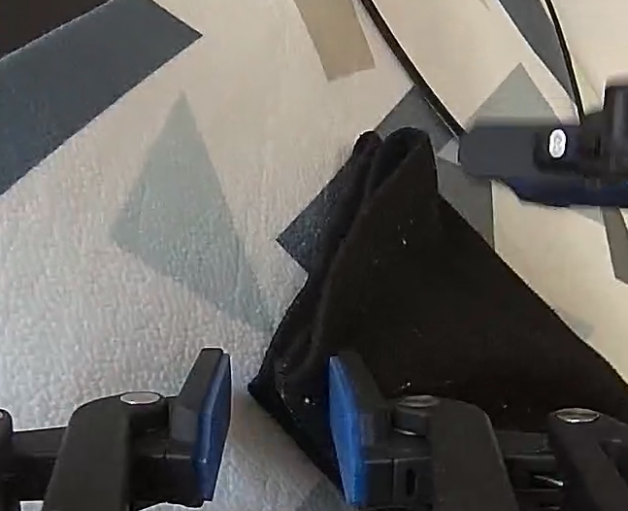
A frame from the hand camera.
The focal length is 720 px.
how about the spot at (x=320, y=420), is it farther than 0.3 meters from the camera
no
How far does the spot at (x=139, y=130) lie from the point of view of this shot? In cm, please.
~18.1 centimeters
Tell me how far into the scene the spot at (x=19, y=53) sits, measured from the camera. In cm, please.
~16.1 centimeters
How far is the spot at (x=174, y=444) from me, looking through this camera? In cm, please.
~10.1 centimeters
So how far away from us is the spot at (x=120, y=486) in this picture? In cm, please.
~8.0 centimeters
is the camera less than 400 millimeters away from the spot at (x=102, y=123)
yes
